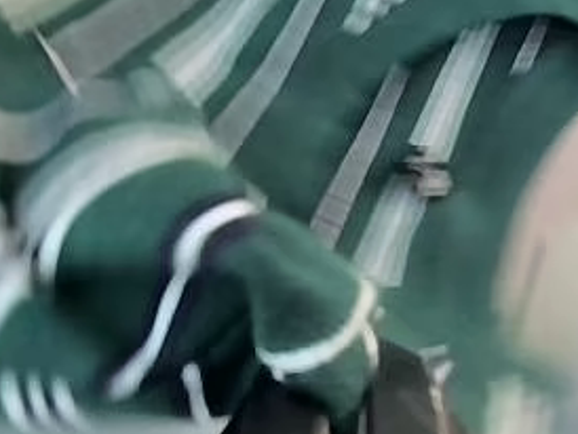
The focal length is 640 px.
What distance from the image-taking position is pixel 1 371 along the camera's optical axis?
0.09 meters

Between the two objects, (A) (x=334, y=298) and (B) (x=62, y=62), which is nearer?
(A) (x=334, y=298)

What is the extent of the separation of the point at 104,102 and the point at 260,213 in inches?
2.10

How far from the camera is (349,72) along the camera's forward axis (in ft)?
0.58

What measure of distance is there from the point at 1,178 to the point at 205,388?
50 millimetres

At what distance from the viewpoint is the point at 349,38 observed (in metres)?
0.18

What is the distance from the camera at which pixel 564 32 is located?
0.20 metres

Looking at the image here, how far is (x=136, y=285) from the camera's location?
0.08m

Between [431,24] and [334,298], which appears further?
[431,24]

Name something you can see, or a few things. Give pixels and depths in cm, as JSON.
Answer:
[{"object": "cloth", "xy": [174, 279], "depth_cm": 8.0}]

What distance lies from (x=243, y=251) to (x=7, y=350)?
0.04 m

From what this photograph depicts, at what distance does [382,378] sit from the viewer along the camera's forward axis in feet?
0.23

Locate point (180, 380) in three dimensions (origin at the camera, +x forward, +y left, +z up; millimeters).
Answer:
(79, 14, -21)

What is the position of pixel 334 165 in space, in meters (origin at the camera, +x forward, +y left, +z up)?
(0.166, -0.012, 0.013)

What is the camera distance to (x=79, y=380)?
0.08 m

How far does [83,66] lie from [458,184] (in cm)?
9.3

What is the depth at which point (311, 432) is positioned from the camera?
0.216 feet
